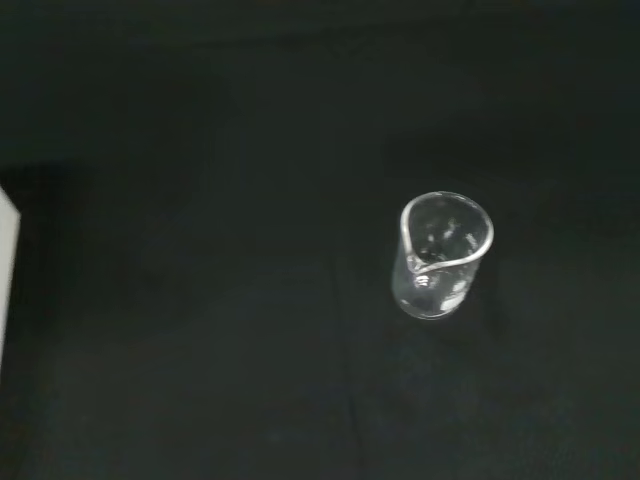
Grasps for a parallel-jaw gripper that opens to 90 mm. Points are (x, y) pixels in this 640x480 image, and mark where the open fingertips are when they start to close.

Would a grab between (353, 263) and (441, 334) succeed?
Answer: No

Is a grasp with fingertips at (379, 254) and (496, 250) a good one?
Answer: Yes

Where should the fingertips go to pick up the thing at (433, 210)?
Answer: [[381, 233], [499, 267]]

